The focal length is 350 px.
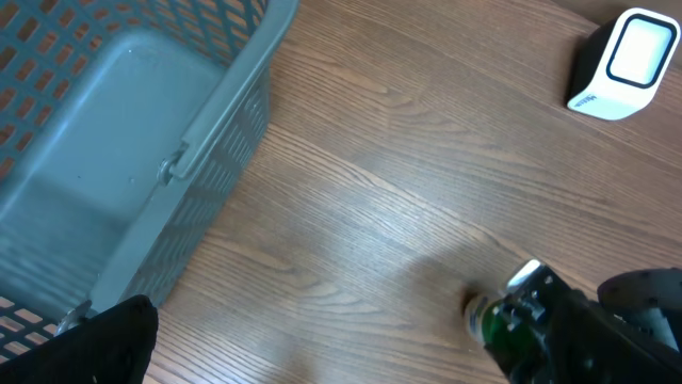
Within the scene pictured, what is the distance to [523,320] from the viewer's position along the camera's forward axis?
0.307 m

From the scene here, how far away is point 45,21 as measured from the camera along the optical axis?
0.367 m

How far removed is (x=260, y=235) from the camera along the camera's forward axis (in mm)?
462

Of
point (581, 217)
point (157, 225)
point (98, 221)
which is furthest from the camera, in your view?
point (581, 217)

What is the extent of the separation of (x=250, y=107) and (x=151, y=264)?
0.158 meters

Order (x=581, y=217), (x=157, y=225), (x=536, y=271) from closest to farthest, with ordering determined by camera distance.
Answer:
(x=157, y=225), (x=536, y=271), (x=581, y=217)

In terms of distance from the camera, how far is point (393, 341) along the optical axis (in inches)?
18.21

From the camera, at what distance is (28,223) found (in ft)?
1.429

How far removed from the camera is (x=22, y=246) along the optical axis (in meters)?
0.431

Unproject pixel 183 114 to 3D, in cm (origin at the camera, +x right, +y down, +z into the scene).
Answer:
(-21.5, -10.6, 46.8)

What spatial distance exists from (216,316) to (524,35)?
60.2 centimetres

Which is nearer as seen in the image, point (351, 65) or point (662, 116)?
point (351, 65)

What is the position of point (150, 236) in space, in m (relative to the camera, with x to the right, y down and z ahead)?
(-0.113, 0.025, 0.202)

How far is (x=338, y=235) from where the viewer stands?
471mm

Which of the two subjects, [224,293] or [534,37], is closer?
[224,293]

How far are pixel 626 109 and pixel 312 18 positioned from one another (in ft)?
1.515

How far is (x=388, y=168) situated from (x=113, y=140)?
1.220 feet

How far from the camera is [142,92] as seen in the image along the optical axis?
46.7 cm

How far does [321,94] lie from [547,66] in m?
0.348

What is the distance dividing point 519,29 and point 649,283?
43.6 cm

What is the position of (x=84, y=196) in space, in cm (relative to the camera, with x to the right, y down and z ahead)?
(-33.5, 0.5, 44.5)

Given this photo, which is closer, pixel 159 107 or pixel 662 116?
pixel 159 107

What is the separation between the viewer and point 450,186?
0.491 metres
